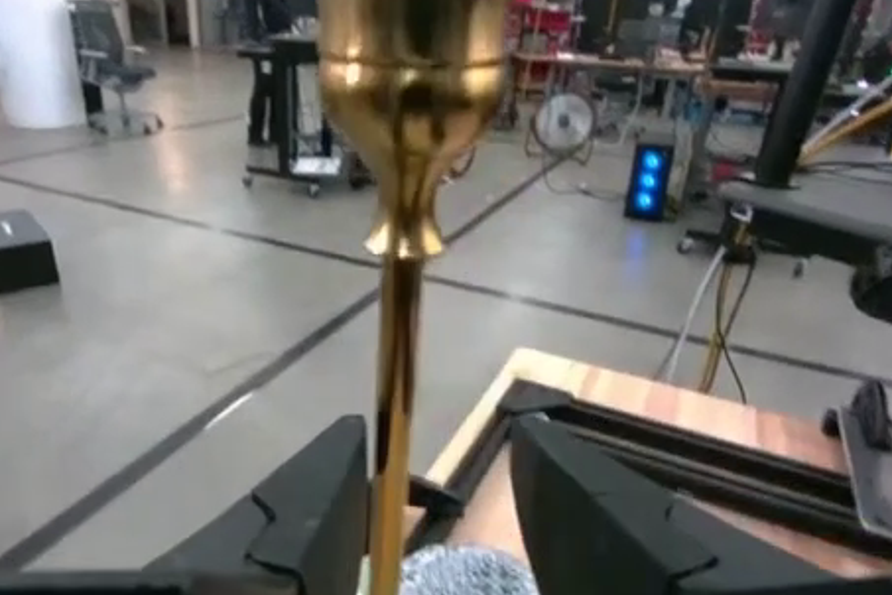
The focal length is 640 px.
Prompt: Please find the distance between the gold holder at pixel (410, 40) and the gripper's fingertips. Give it in centimeters.
Response: 6.6

